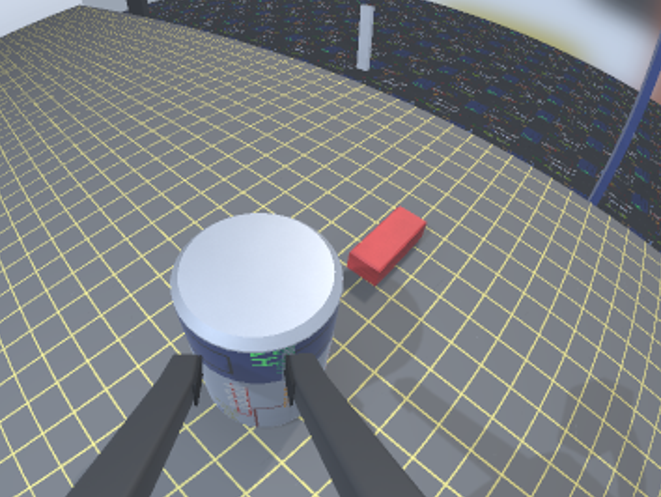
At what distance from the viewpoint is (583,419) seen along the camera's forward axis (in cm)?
23.8

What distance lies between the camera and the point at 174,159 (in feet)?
1.271

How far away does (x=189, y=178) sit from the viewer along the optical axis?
0.368 meters

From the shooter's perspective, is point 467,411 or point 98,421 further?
point 467,411

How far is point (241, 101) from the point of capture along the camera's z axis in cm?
47.6

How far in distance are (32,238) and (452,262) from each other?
1.235ft

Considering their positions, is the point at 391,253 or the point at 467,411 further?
the point at 391,253

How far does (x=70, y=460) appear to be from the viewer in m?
0.186

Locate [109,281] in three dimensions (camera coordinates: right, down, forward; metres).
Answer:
(-0.171, 0.027, 0.280)

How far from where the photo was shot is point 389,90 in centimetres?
230.2

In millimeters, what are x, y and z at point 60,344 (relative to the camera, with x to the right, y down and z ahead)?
(-191, 72, 237)

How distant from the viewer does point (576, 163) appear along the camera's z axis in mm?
1993

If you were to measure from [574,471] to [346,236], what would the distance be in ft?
0.835

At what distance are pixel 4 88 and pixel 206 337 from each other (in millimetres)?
744

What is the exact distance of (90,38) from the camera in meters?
0.681

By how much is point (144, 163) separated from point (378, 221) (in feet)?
0.803
